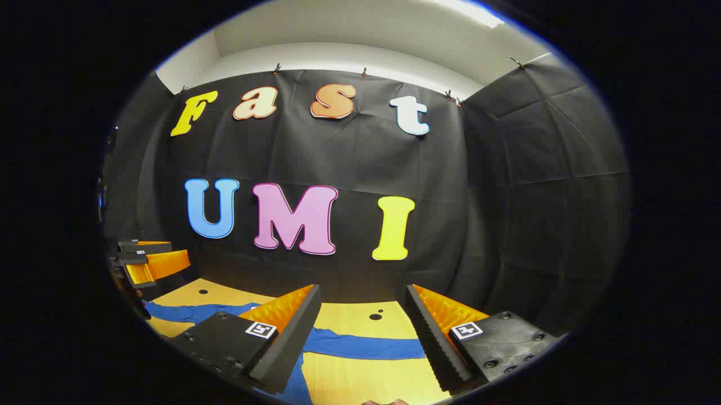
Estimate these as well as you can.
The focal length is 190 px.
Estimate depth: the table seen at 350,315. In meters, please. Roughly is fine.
It's roughly 0.66 m from the lens.

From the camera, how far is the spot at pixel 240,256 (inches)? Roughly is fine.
Depth: 26 in.

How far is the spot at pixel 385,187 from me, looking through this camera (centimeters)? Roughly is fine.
75 cm from the camera.

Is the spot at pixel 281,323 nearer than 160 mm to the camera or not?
yes

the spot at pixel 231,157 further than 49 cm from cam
yes

